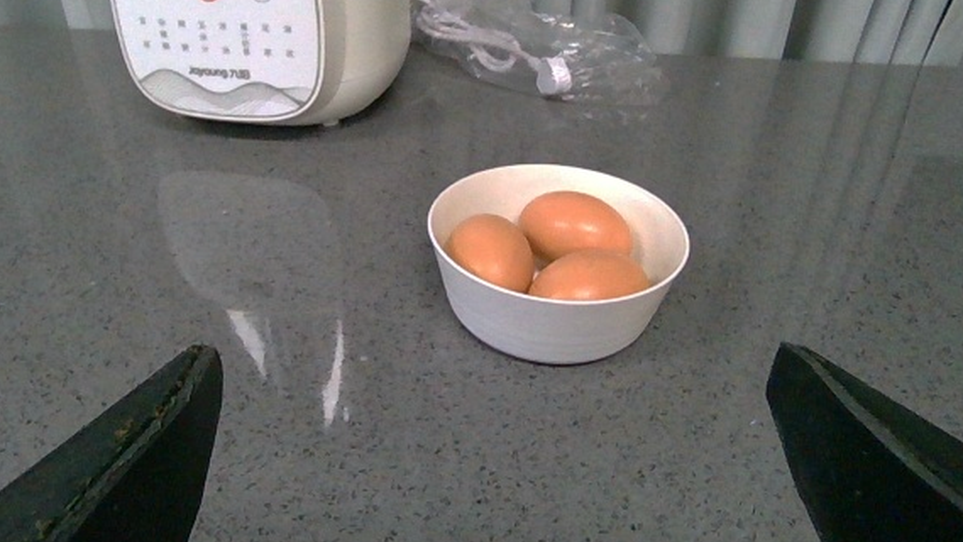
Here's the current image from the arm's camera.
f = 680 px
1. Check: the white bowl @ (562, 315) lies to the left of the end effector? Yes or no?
no
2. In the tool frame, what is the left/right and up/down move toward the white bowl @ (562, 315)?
right: 0.045 m, then down: 0.101 m
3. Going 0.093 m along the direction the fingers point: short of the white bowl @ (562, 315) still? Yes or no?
yes
